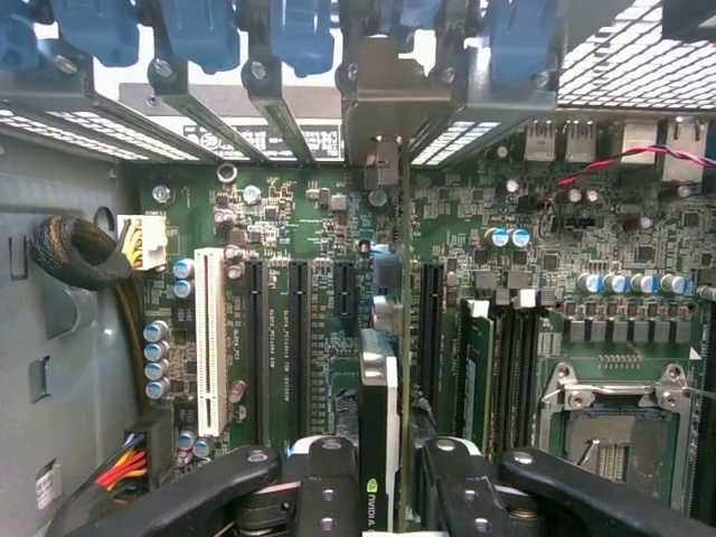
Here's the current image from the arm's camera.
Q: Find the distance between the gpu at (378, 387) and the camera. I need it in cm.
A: It's roughly 13 cm from the lens.
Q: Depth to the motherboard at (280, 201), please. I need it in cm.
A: About 21 cm.
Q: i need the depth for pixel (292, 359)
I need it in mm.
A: It's roughly 211 mm from the lens.
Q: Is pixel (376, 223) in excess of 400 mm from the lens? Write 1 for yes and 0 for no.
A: 0
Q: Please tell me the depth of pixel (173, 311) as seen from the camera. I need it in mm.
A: That's 207 mm.
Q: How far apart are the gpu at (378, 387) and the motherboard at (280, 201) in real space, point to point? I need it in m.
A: It comes to 0.11 m.
